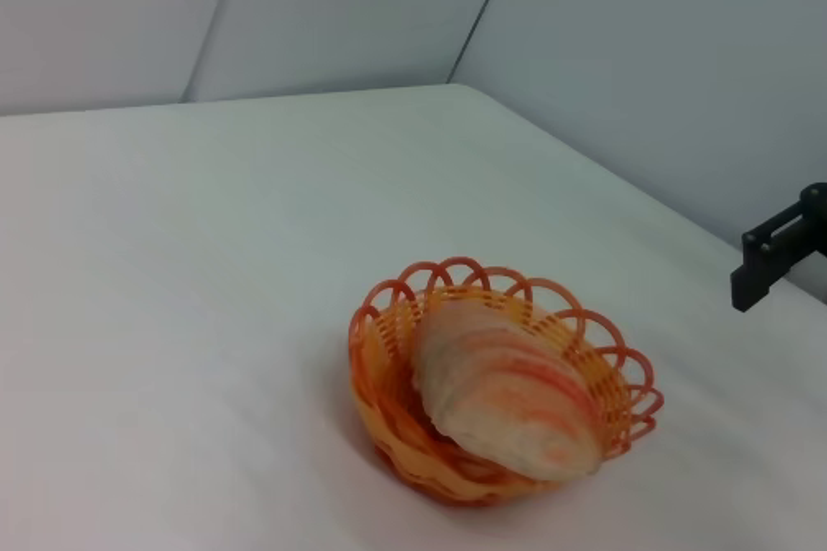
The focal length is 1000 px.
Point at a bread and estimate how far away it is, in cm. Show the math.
Location: (508, 397)
Edges: (418, 331), (598, 464)
Size in pixels = √((598 − 418)² + (464 − 331)²) = 224 px
Actual size ≈ 8.9 cm
Depth = focal length × actual size / size in pixels = 1000 × 8.9 / 224 = 39.7 cm
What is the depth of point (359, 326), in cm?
41.9
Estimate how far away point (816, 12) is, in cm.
79.9
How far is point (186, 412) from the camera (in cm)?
37.9
